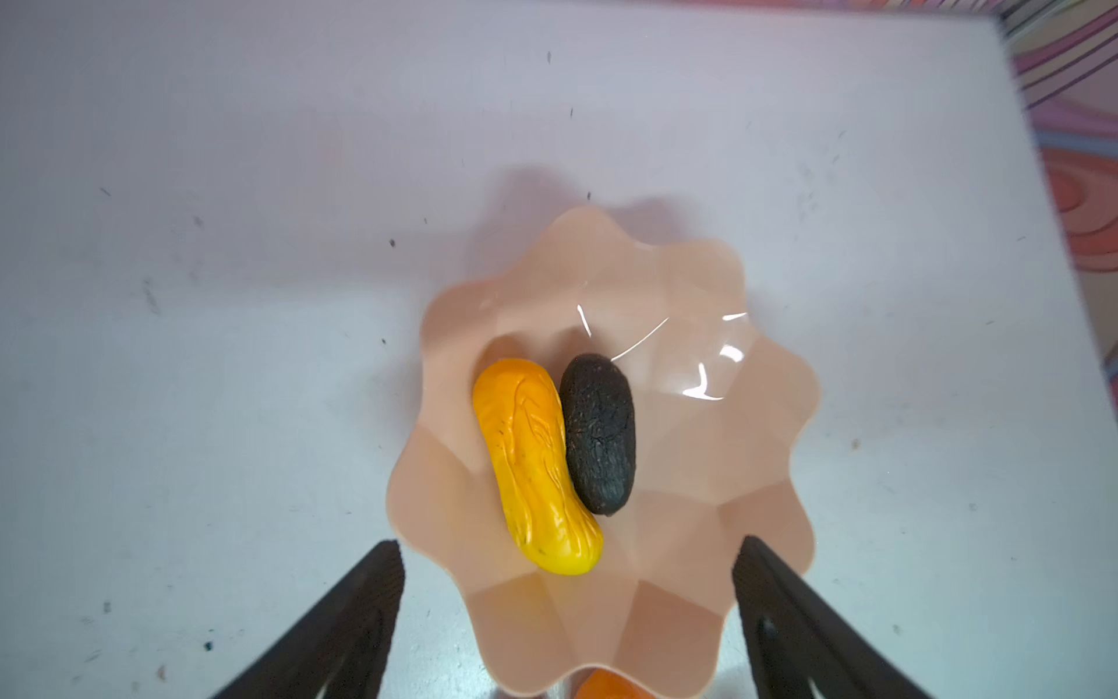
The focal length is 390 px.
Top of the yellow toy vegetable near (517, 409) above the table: 6.4 cm
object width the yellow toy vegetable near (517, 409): 4.0 cm
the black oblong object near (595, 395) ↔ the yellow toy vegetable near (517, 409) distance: 4.8 cm
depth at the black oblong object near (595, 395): 23.0 cm
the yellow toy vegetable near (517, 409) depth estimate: 21.0 cm
